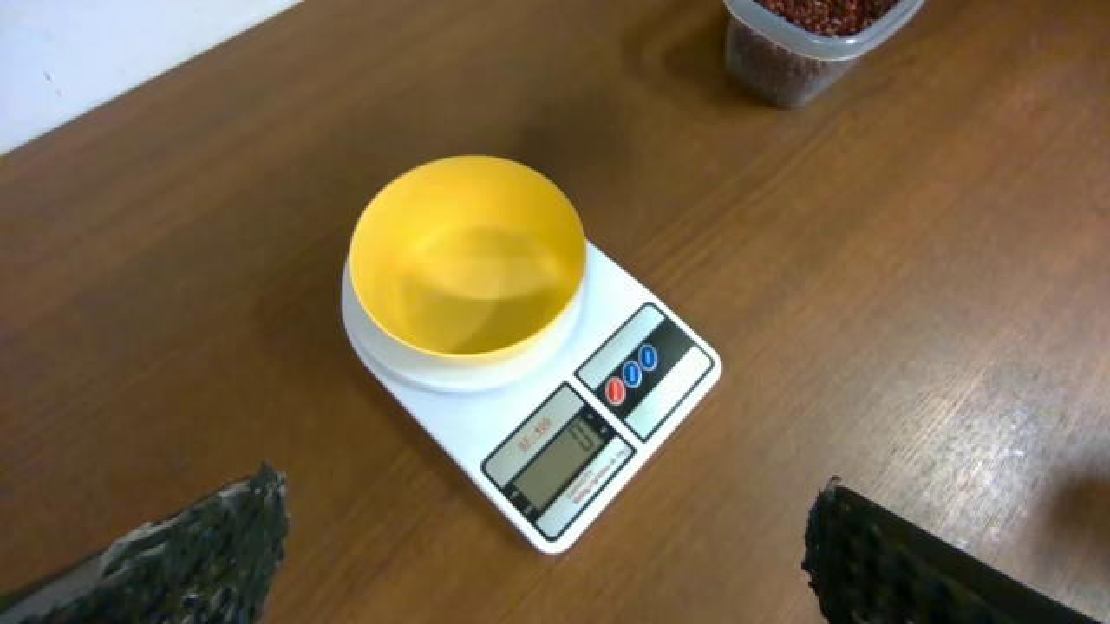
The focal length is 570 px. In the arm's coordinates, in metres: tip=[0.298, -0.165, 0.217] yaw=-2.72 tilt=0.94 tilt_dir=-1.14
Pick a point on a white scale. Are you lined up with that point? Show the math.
White scale: pixel (548, 435)
Where the gripper would land if lowered straight down: (555, 577)
Error right in the picture ~ -0.005 m
Error up in the picture ~ 0.069 m
Picture right, in the arm's axes = (cos(yaw), sin(yaw)) = (cos(-2.72), sin(-2.72)) = (-0.912, -0.409)
Picture up, in the arm's axes = (-sin(yaw), cos(yaw)) = (0.409, -0.912)
Move = error right * picture right + error up * picture up = -0.005 * (-0.912, -0.409) + 0.069 * (0.409, -0.912) = (0.033, -0.061) m
New position = tip + move = (0.298, -0.165) + (0.033, -0.061) = (0.331, -0.226) m
Distance to move = sqrt(0.033**2 + (-0.061)**2) = 0.069 m
Lined up (within 0.02 m)? 0.069 >= 0.02, so no
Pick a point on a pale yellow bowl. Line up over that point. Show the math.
Pale yellow bowl: pixel (469, 243)
Where the gripper would land if lowered straight down: (555, 577)
Error right in the picture ~ -0.054 m
Error up in the picture ~ 0.178 m
Picture right, in the arm's axes = (cos(yaw), sin(yaw)) = (cos(-2.72), sin(-2.72)) = (-0.912, -0.409)
Picture up, in the arm's axes = (-sin(yaw), cos(yaw)) = (0.409, -0.912)
Move = error right * picture right + error up * picture up = -0.054 * (-0.912, -0.409) + 0.178 * (0.409, -0.912) = (0.122, -0.140) m
New position = tip + move = (0.298, -0.165) + (0.122, -0.140) = (0.420, -0.305) m
Distance to move = sqrt(0.122**2 + (-0.140)**2) = 0.186 m
Lined up before moving (within 0.02 m)? 0.186 >= 0.02, so no
